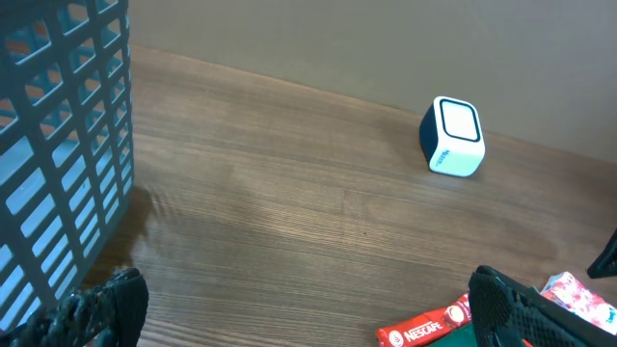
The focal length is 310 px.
To center on the small red-and-white packet @ (420, 331), the arm must translate right.
The lateral shift required before the jaws line up with the basket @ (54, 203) is 16.3 centimetres to the left.
